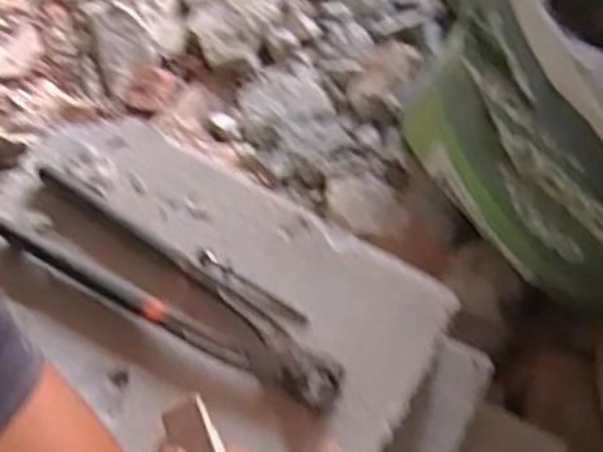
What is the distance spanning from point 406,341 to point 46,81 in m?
0.530

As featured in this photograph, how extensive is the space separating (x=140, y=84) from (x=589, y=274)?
0.466m

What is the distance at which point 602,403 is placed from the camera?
610mm

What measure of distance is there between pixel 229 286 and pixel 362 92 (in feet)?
1.287

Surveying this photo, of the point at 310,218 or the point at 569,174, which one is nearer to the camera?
the point at 310,218

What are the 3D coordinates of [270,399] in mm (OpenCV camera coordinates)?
(-17, 93, 413)

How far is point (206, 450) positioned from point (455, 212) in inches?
15.64

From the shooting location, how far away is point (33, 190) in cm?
47.1

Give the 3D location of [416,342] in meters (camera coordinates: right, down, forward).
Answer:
(0.063, 0.064, 0.429)

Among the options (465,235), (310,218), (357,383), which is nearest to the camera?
(357,383)

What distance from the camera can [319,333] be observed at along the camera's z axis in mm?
429

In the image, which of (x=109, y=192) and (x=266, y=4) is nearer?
(x=109, y=192)

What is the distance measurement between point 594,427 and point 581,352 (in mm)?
60

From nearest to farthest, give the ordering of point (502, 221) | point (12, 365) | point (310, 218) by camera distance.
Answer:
point (12, 365)
point (310, 218)
point (502, 221)

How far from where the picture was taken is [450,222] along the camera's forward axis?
28.09 inches

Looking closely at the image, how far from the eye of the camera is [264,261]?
0.452 m

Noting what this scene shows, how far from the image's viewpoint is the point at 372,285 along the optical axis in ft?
1.463

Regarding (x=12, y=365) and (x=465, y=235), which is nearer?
(x=12, y=365)

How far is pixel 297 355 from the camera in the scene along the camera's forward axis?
1.349 feet

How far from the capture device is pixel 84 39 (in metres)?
0.826

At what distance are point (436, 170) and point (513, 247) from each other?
0.108 metres

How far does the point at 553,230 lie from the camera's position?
22.51 inches

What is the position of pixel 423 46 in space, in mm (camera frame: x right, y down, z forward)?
(122, -181, 792)
